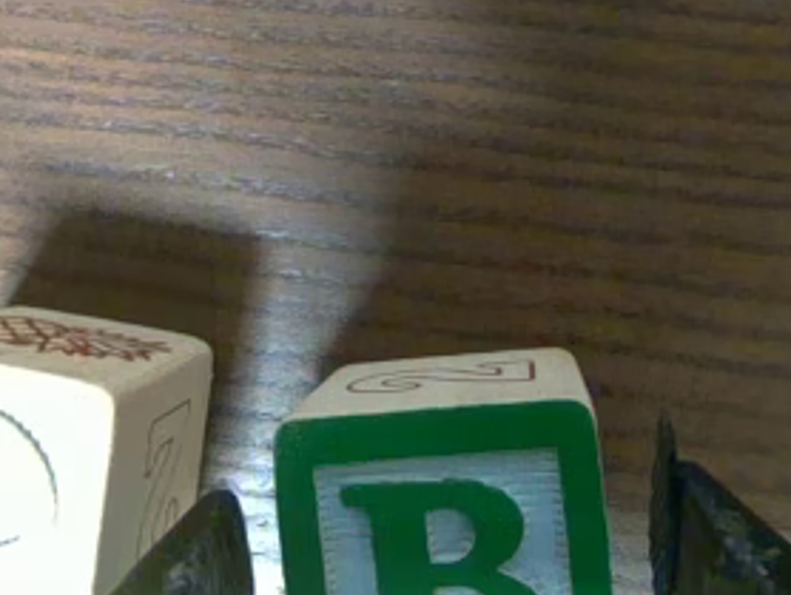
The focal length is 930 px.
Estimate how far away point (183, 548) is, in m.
0.08
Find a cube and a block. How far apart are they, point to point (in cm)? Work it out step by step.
Cube: pixel (18, 417), depth: about 8.9 cm
Block: pixel (433, 451), depth: about 8.3 cm
Gap in the image plane: about 4.0 cm
Depth gap = 8.9 - 8.3 = 0.6 cm
Distance = sqrt(gap in the image plane^2 + depth gap^2) = sqrt(4.0^2 + 0.6^2) = 4.0 cm
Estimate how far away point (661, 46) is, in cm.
11.1
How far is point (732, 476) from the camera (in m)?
0.11
